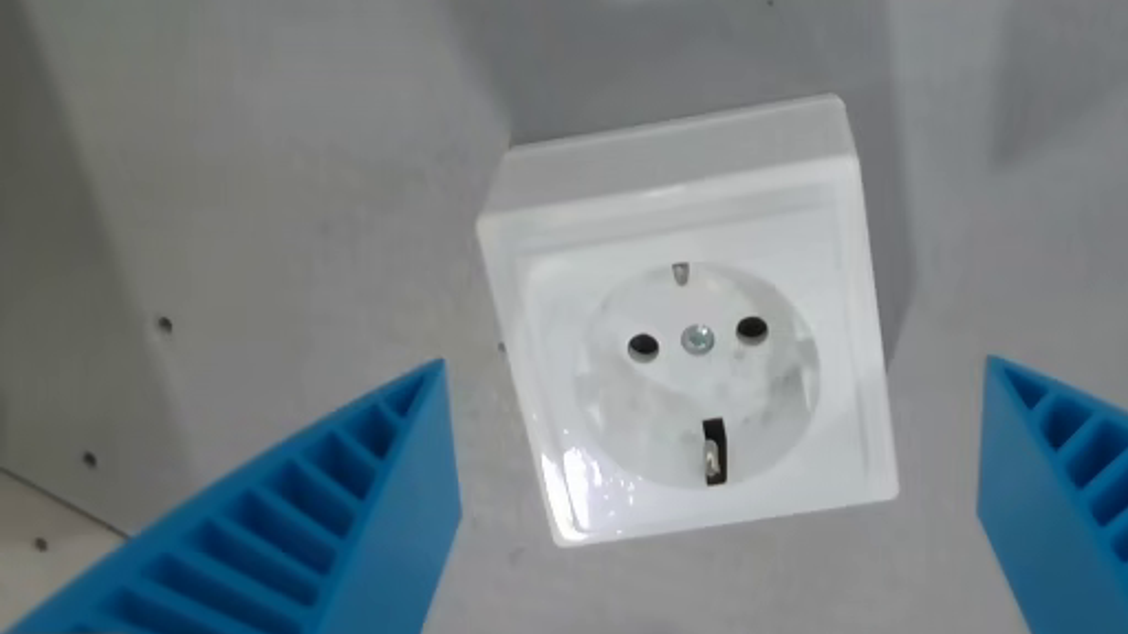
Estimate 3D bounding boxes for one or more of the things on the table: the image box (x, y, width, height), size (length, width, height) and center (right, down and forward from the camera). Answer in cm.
white power socket: [478, 97, 421, 449]; [6.1, 6.0, 4.8]; [2.4, -0.2, 23.7] cm

